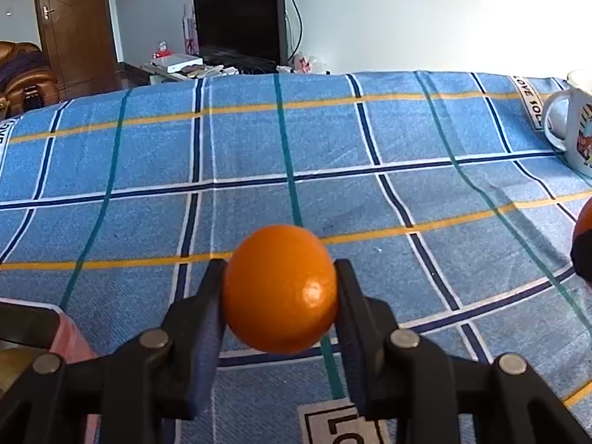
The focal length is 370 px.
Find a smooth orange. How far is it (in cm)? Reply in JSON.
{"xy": [281, 274], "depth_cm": 9.6}
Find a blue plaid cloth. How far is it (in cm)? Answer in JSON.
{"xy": [431, 180], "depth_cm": 29.6}
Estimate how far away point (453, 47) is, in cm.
108.9
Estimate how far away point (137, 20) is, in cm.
321.2
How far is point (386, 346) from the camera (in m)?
0.07
